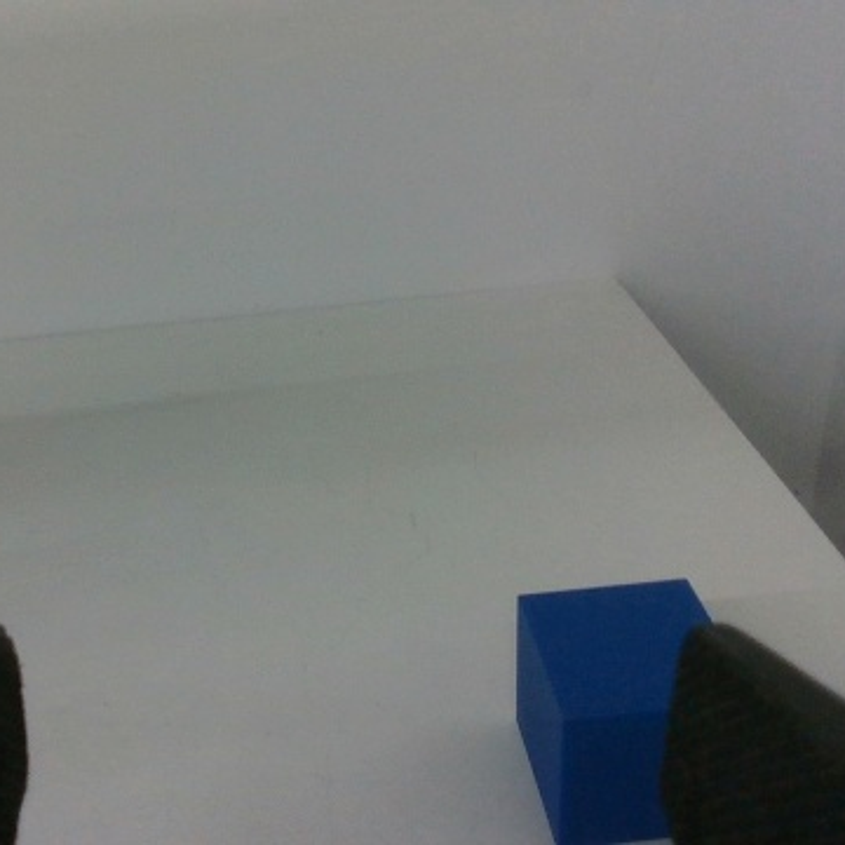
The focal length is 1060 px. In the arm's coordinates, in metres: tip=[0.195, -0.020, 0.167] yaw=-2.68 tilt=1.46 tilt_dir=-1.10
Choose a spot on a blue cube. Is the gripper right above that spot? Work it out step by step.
Blue cube: pixel (604, 632)
Going straight down, the gripper lands: below the image
Gap right in the image ≈ 0.070 m
Gap up in the image ≈ 0.143 m
Image right, in the arm's axes = (cos(yaw), sin(yaw)) = (cos(-2.68), sin(-2.68)) = (-0.895, -0.445)
Image up, in the arm's axes = (-sin(yaw), cos(yaw)) = (0.445, -0.895)
Move = gap right × image right + gap up × image up = 0.070 × (-0.895, -0.445) + 0.143 × (0.445, -0.895) = (0.001, -0.159) m
Target = tip + move = (0.195, -0.020) + (0.001, -0.159) = (0.196, -0.179) m
Length of the move = √(0.001² + (-0.159)²) = 0.159 m
Lined up (within 0.02 m)? 0.159 ≥ 0.02, so no
